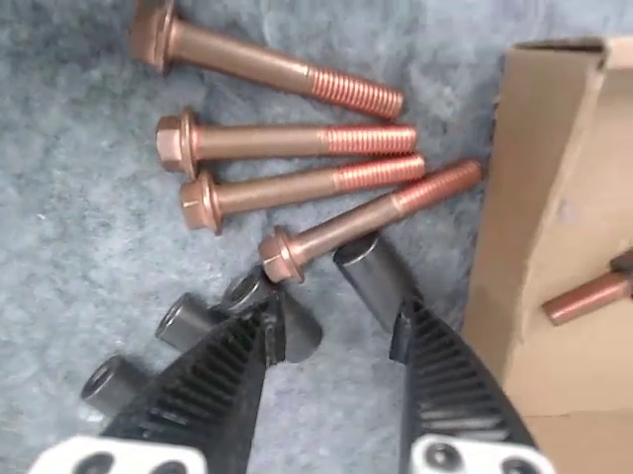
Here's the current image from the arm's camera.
Which one's further back, the loose sleeves near 183,320 or the spot at 44,420?
The more distant is the spot at 44,420.
Depth check: which is nearer the camera, the spot at 334,240 or the spot at 545,204?
It's the spot at 545,204.
distance from the loose sleeves near 183,320 to the spot at 86,173? A rough figure will do.
6 centimeters or so.
I'd like to know the distance between the spot at 360,427 and the spot at 273,432. A rough figure will do.
Roughly 4 centimeters in a straight line.
How far is the spot at 360,427 from where the picture was taken? A rough figure will do.
Estimated at 19 centimeters.
Hey, which is nearer the camera, the spot at 273,432 or the spot at 507,79?
The spot at 507,79 is closer to the camera.
How far does the spot at 86,173 lie from the point of view of this shot? A rough figure will do.
Maybe 14 centimeters.
